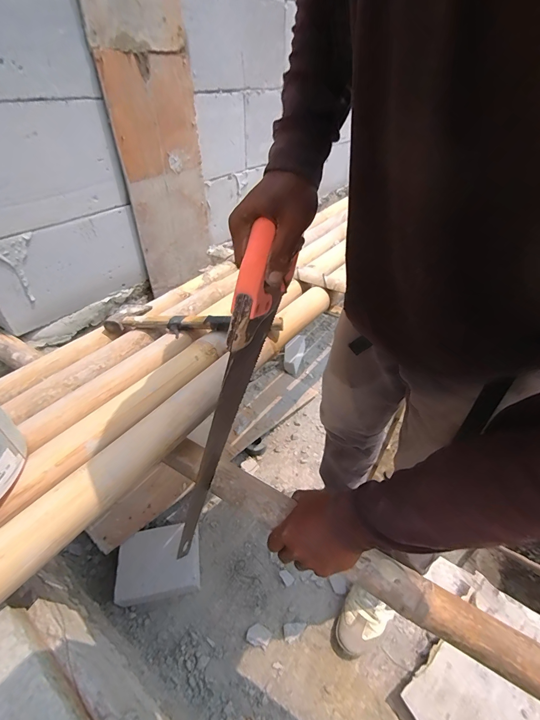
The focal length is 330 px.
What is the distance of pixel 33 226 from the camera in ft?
2.112

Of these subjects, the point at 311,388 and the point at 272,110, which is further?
the point at 311,388

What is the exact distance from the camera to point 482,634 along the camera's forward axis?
360 mm

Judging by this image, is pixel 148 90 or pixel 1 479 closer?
pixel 1 479

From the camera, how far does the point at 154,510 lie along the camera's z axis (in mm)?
909

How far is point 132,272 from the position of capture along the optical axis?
870 millimetres

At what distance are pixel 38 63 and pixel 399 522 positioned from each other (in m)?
0.881

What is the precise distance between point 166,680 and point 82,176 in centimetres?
109.2

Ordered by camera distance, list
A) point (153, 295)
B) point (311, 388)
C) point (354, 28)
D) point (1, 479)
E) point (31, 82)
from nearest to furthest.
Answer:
point (354, 28), point (1, 479), point (31, 82), point (153, 295), point (311, 388)

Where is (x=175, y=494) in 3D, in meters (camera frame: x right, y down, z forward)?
(-0.275, 0.390, 0.947)

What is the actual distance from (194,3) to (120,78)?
0.272 meters

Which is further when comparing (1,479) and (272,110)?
(272,110)

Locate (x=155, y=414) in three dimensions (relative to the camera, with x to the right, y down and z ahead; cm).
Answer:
(-16.0, 7.6, 45.4)

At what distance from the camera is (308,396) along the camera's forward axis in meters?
1.316

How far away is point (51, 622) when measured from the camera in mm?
368

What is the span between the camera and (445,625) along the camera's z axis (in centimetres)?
37.4

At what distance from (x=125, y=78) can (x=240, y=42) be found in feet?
1.301

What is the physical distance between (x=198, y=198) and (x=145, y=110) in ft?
0.791

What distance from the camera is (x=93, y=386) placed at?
0.486 m

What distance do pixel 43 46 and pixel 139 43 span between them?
0.198 m

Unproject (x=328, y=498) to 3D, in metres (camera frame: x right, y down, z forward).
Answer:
(0.075, 0.180, 0.422)

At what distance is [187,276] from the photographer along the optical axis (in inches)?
39.86

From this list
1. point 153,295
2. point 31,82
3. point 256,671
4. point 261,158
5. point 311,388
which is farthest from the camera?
point 311,388
